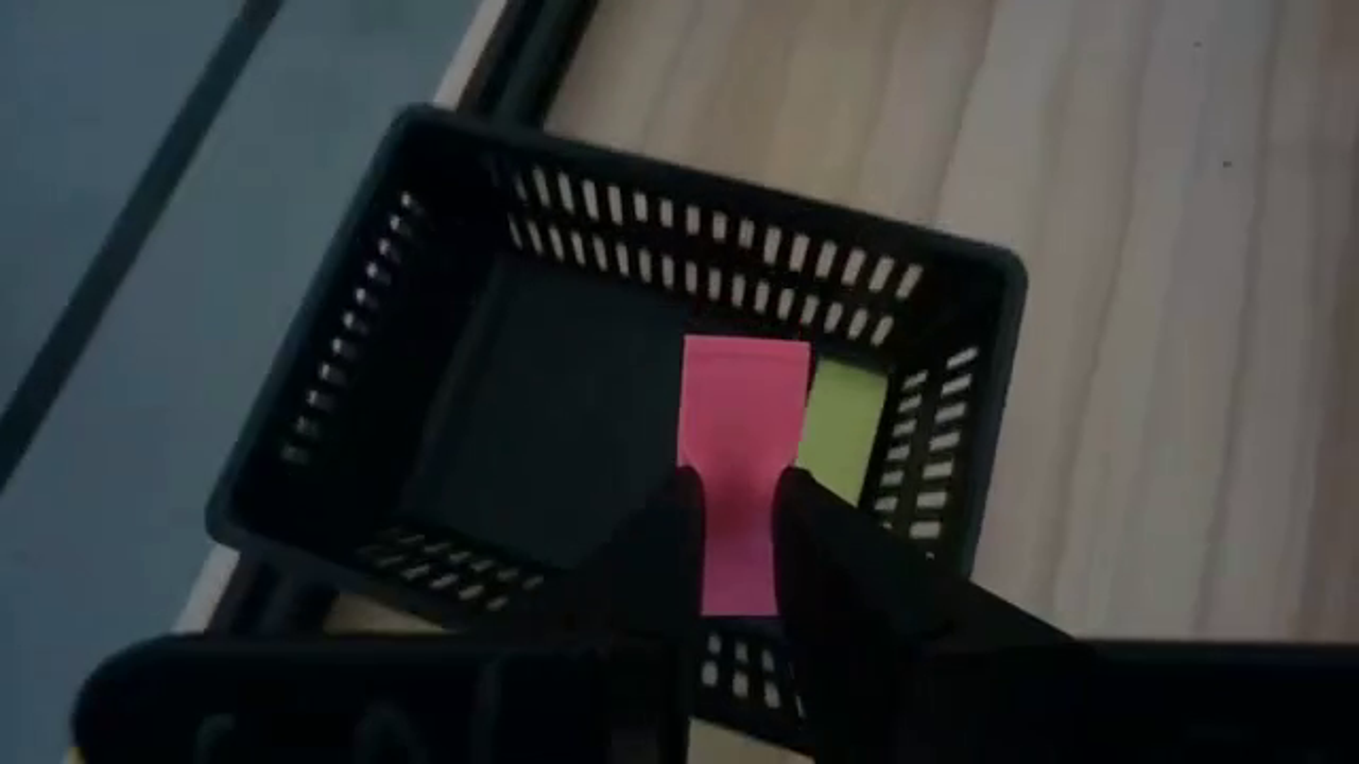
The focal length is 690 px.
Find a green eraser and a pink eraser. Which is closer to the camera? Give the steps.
Green eraser: pixel (846, 400), depth ≈ 18.5 cm
Pink eraser: pixel (744, 389), depth ≈ 9.9 cm
Compare the depths: 9.9 < 18.5
Closer: pink eraser
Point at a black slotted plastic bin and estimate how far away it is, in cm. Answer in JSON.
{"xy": [455, 446], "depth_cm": 19.3}
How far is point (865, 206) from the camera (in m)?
0.210
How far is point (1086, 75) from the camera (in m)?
0.219
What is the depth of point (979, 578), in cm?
18.0
